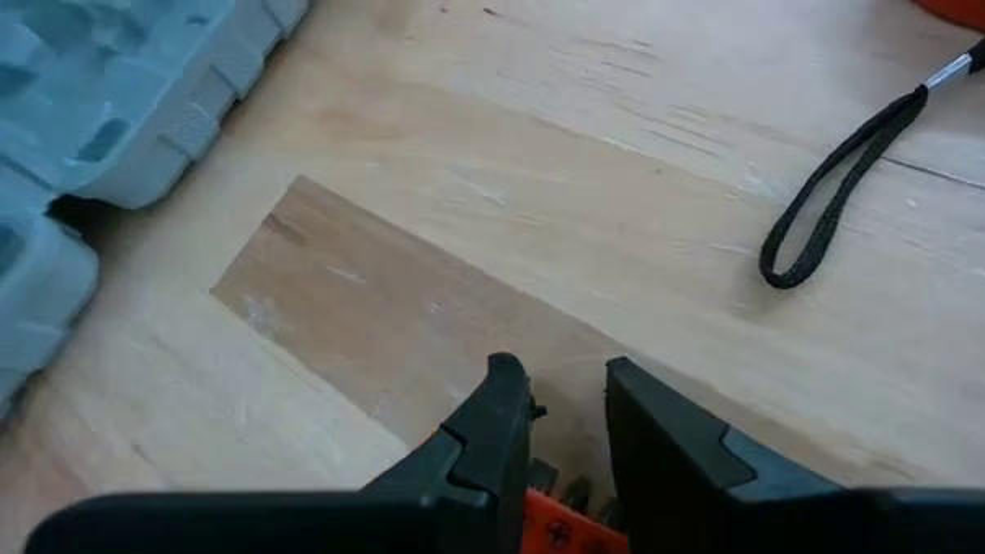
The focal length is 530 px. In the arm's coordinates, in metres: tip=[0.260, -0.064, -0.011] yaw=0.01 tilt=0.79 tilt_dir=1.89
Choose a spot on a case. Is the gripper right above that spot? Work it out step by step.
Case: at (98, 113)
Where the gripper would land: (576, 387)
Gap right in the picture ≈ -0.138 m
Gap up in the picture ≈ 0.087 m
Picture right, in the arm's axes = (cos(yaw), sin(yaw)) = (cos(0.01), sin(0.01)) = (1.000, 0.010)
Picture up, in the arm's axes = (-sin(yaw), cos(yaw)) = (-0.010, 1.000)
Move = gap right × picture right + gap up × picture up = -0.138 × (1.000, 0.010) + 0.087 × (-0.010, 1.000) = (-0.139, 0.086) m
Goal = tip + move = (0.260, -0.064) + (-0.139, 0.086) = (0.121, 0.022) m
Length of the move = √((-0.139)² + 0.086²) = 0.163 m
Lined up (within 0.02 m)? 0.163 ≥ 0.02, so no
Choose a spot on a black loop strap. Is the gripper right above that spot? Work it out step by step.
Black loop strap: at (850, 180)
Where the gripper would land: (576, 387)
Gap right in the picture ≈ 0.059 m
Gap up in the picture ≈ 0.039 m
Picture right, in the arm's axes = (cos(yaw), sin(yaw)) = (cos(0.01), sin(0.01)) = (1.000, 0.010)
Picture up, in the arm's axes = (-sin(yaw), cos(yaw)) = (-0.010, 1.000)
Move = gap right × picture right + gap up × picture up = 0.059 × (1.000, 0.010) + 0.039 × (-0.010, 1.000) = (0.059, 0.040) m
Goal = tip + move = (0.260, -0.064) + (0.059, 0.040) = (0.319, -0.024) m
Length of the move = √(0.059² + 0.040²) = 0.071 m
Lined up (within 0.02 m)? 0.071 ≥ 0.02, so no
